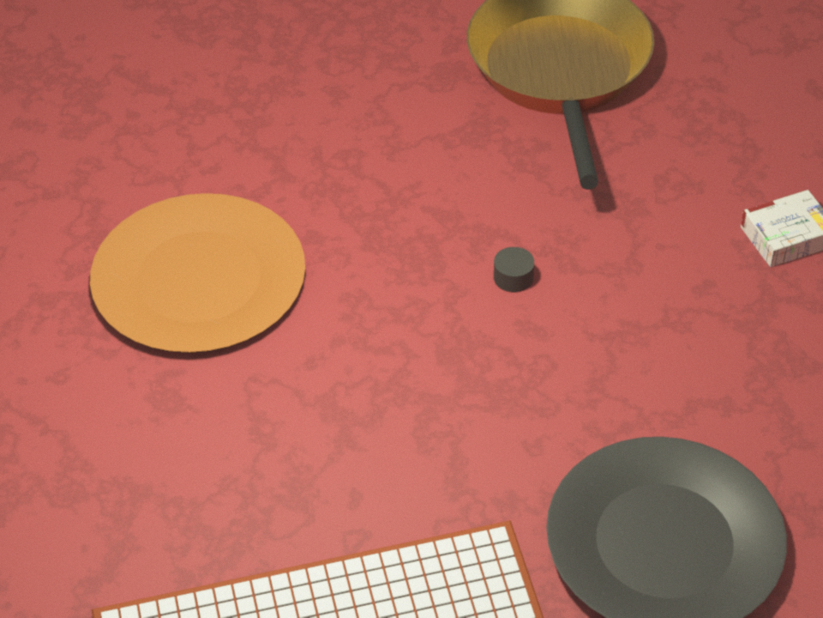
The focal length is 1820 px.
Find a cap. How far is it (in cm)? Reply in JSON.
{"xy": [513, 269], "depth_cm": 209.0}
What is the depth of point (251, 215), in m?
2.176
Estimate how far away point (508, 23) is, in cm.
241.0
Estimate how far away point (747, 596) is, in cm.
181.1
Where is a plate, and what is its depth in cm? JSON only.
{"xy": [666, 531], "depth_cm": 187.8}
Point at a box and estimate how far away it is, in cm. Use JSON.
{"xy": [785, 227], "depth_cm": 212.7}
